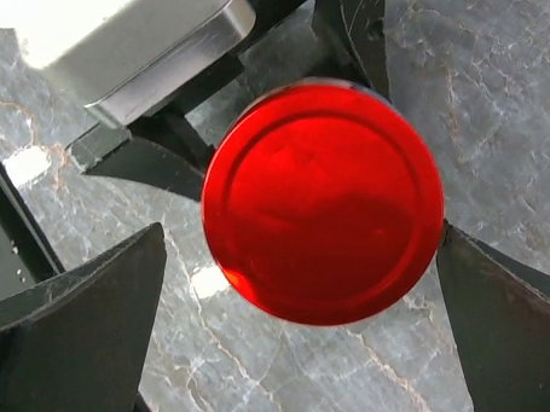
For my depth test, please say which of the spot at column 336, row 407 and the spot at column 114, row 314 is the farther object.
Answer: The spot at column 336, row 407, by depth.
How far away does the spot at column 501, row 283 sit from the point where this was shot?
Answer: Around 10.1 centimetres.
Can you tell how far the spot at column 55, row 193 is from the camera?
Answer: 29.6 centimetres, roughly.
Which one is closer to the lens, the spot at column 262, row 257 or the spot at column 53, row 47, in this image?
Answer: Going with the spot at column 53, row 47.
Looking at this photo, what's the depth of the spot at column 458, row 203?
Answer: Estimated at 24.2 centimetres.
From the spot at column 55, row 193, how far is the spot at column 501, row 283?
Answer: The distance is about 26.9 centimetres.
